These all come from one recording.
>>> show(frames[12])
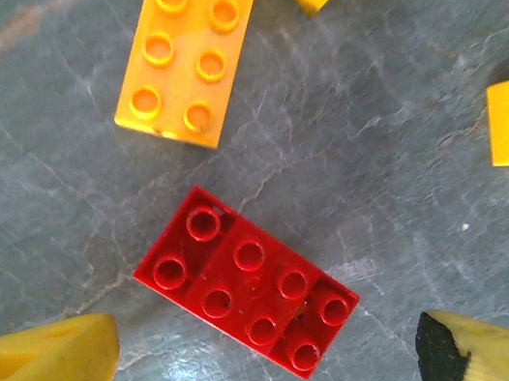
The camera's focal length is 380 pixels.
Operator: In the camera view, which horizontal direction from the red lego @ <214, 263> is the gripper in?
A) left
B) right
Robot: B)
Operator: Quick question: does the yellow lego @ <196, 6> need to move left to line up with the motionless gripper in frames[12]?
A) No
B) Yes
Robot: A)
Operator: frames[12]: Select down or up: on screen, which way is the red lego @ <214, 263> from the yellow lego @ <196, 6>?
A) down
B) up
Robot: A)
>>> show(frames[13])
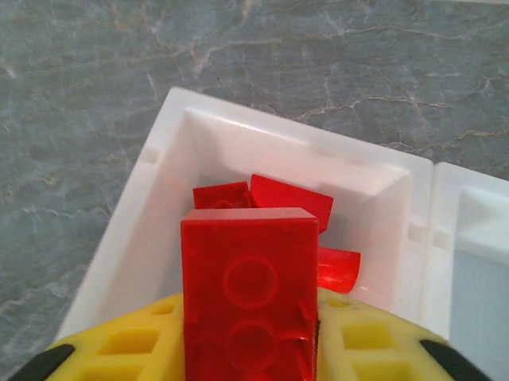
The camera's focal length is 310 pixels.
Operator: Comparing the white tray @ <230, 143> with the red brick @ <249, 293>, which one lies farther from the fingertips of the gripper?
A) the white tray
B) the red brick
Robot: A)
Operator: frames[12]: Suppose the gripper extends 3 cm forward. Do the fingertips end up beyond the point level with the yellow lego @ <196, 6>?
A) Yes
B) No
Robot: B)
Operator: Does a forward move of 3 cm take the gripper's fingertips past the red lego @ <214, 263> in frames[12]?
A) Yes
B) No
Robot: A)
